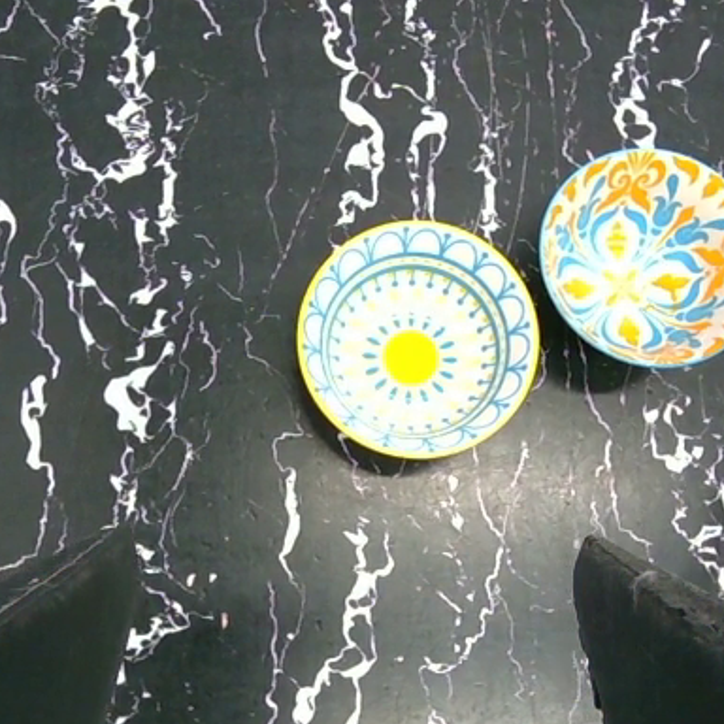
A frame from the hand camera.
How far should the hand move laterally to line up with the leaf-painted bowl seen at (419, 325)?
Right: 32 millimeters.

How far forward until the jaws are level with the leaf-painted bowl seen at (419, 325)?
242 millimeters.

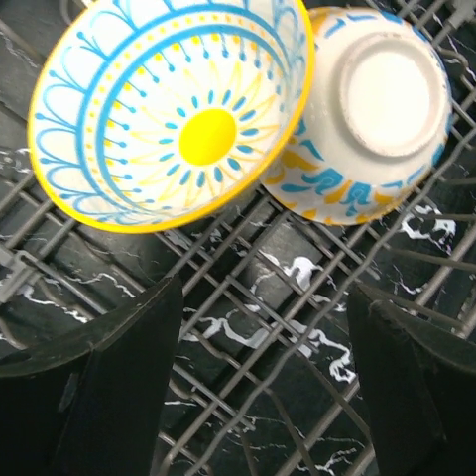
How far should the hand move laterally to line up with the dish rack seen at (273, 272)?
Right: 5 millimeters.

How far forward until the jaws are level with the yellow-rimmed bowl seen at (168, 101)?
95 millimeters.

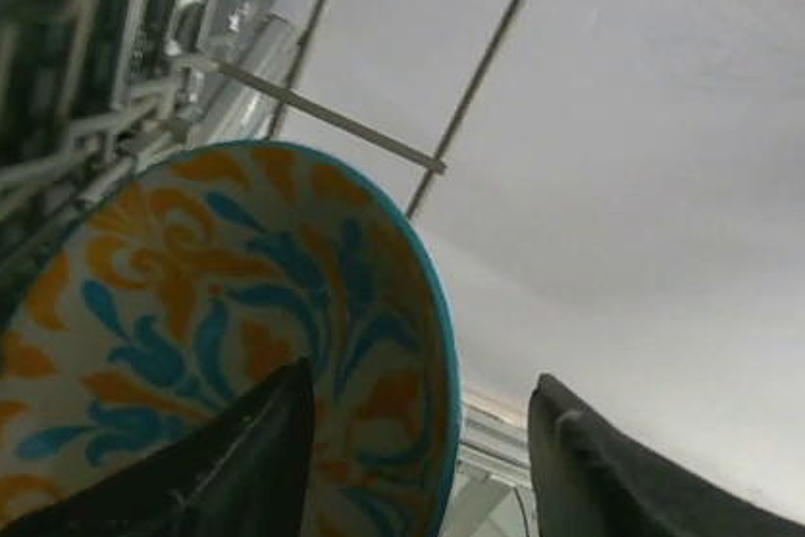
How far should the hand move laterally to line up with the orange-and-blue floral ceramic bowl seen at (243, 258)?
Left: 35 millimeters.

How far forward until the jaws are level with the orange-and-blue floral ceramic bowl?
20 millimeters.

